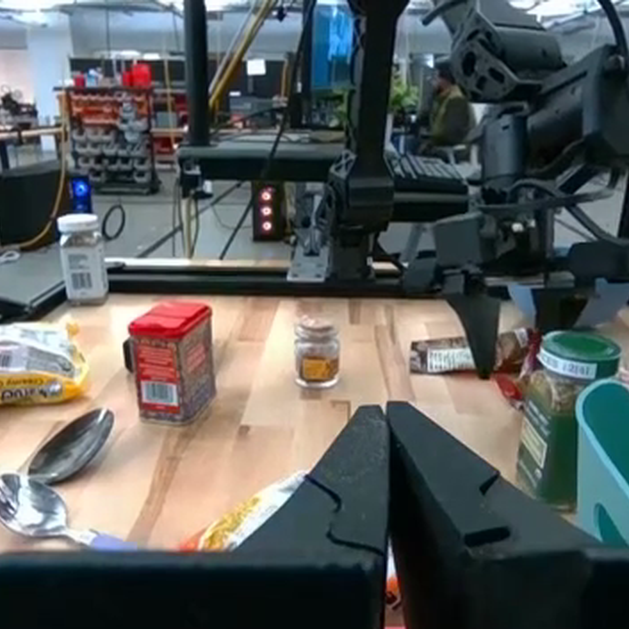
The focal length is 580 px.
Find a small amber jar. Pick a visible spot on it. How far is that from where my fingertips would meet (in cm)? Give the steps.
Where the fingertips would meet: pixel (381, 428), depth ≈ 11.0 cm
Small amber jar: pixel (316, 332), depth ≈ 50.6 cm
Forward = object depth − fingertip depth = 50.6 − 11.0 = 39.6 cm
Right of the fingertips ≈ -2.0 cm
Down from the fingertips ≈ -1.4 cm
Distance = √(forward² + right² + down²) = √(39.6² + (-2.0)² + (-1.4)²) = 39.7 cm
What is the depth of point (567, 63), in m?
0.442
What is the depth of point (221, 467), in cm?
40.6
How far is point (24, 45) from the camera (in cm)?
431.9
